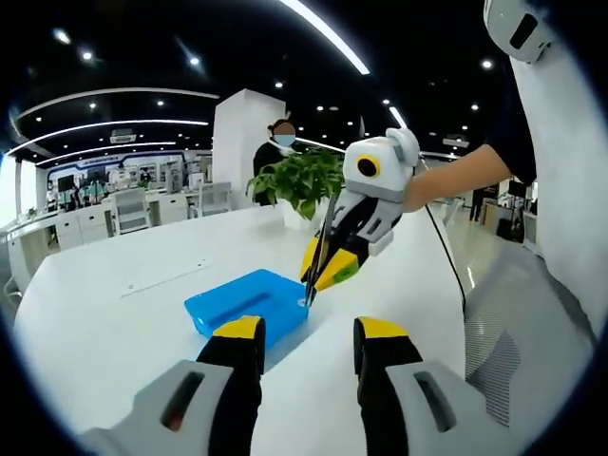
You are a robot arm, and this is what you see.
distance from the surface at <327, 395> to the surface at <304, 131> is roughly 5.7 m
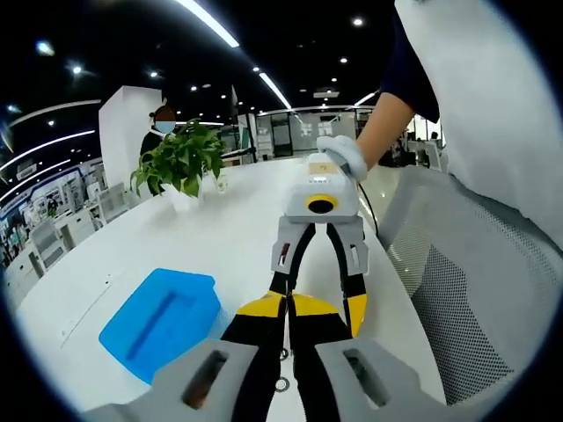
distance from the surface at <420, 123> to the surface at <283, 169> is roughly 5.2 m
